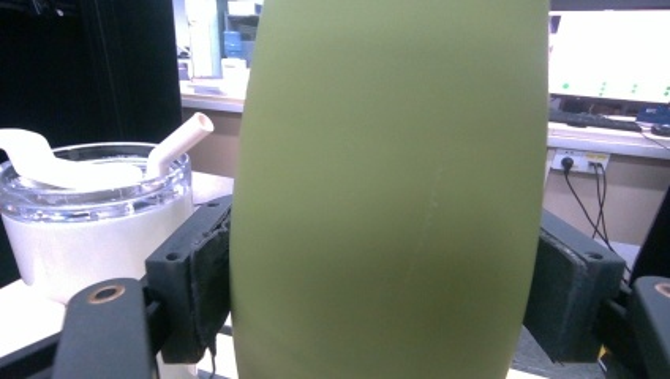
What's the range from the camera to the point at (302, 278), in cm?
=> Approx. 6.1 centimetres.
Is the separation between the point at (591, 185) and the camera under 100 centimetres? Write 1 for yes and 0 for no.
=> 0
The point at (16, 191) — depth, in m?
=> Approx. 0.176 metres.
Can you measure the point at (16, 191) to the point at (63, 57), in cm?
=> Approx. 137.4 centimetres.
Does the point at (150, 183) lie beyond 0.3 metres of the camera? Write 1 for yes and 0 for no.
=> 0
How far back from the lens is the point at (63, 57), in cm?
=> Approx. 120.0 centimetres.
